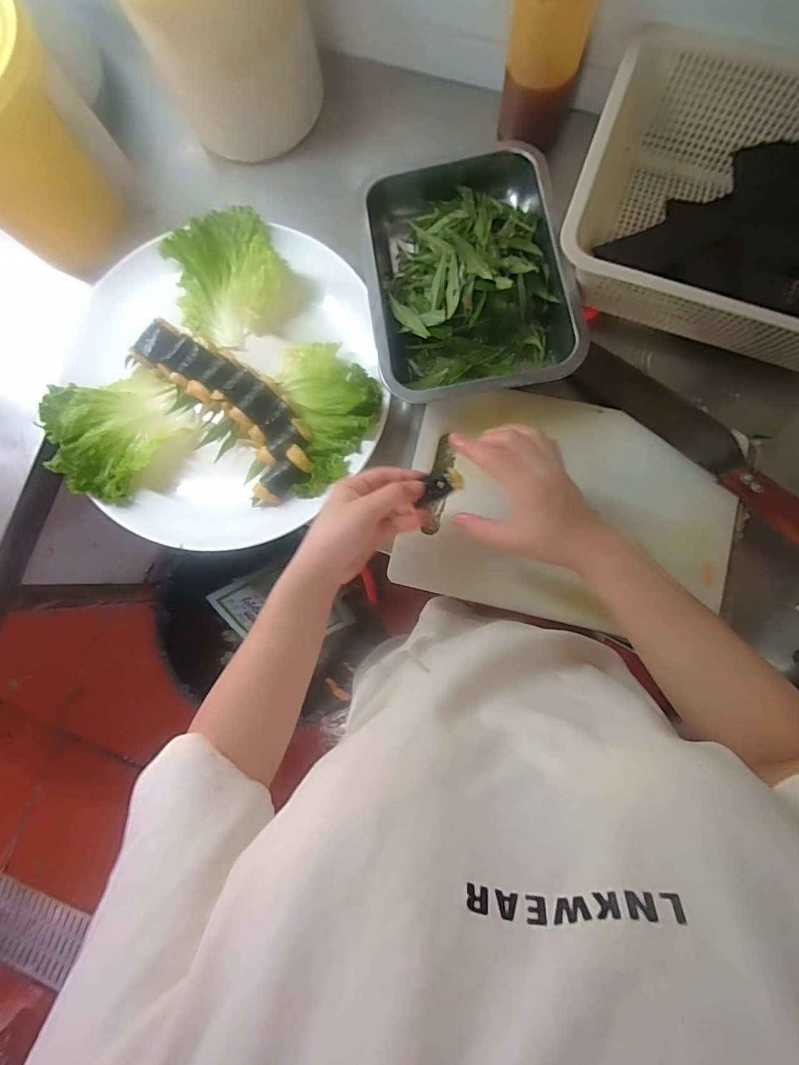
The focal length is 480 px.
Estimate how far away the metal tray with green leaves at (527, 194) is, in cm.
47.7
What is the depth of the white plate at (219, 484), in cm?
50.3
